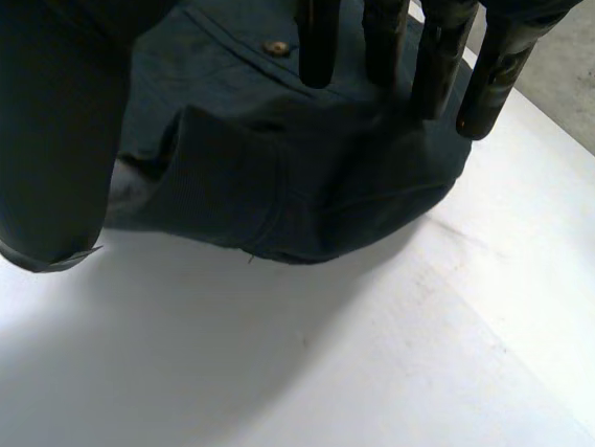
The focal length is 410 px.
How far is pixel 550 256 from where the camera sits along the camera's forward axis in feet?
0.98

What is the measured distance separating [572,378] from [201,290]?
8.04 inches

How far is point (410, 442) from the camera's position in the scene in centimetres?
15.0

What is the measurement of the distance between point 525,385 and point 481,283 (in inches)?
2.34

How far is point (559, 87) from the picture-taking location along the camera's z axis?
0.61m

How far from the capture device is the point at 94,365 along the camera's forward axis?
123 mm

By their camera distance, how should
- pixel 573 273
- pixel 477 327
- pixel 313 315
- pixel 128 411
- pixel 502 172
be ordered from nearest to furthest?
pixel 128 411
pixel 313 315
pixel 477 327
pixel 573 273
pixel 502 172

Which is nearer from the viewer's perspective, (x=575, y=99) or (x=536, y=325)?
(x=536, y=325)

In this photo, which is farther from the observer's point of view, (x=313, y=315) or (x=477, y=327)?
(x=477, y=327)

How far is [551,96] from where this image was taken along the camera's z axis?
2.036 ft

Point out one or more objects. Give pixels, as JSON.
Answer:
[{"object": "bunched hem", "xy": [317, 192]}]

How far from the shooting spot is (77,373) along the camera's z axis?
0.12 metres

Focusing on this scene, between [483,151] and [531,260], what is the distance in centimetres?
12.8

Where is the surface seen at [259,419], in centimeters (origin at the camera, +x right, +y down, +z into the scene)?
(-1.2, 6.4, 13.2)

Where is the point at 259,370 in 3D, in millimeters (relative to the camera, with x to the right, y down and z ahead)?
(-13, 51, 143)

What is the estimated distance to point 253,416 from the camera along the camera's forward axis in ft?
0.43

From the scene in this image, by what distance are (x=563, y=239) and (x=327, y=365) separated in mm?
273

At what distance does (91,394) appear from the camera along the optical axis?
0.12 metres
